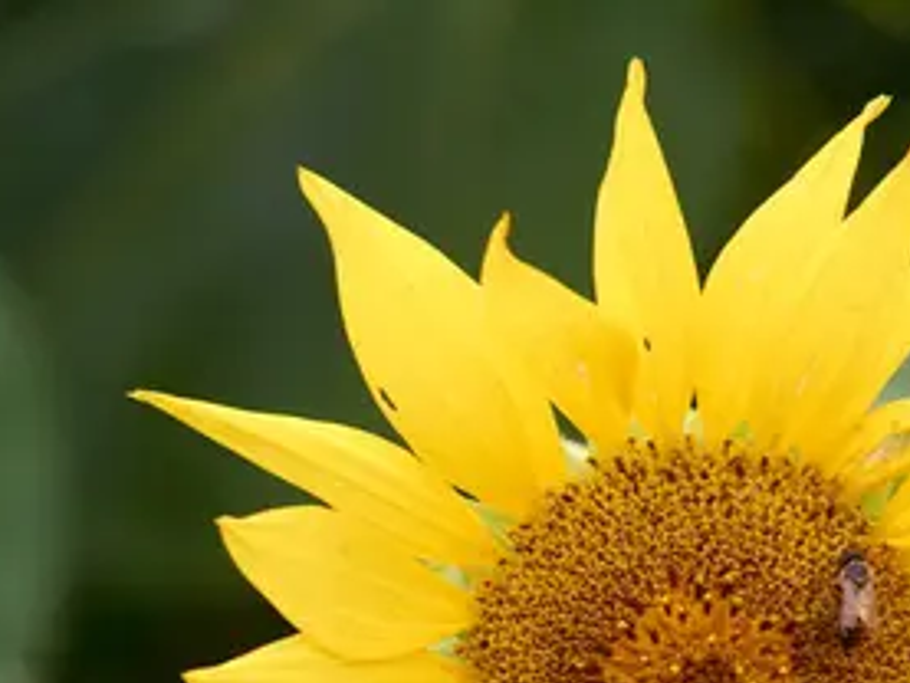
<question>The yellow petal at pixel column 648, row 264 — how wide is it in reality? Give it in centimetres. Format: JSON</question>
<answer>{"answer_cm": 1.5}</answer>
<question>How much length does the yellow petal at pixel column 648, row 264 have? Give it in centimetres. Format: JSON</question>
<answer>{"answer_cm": 5.8}</answer>
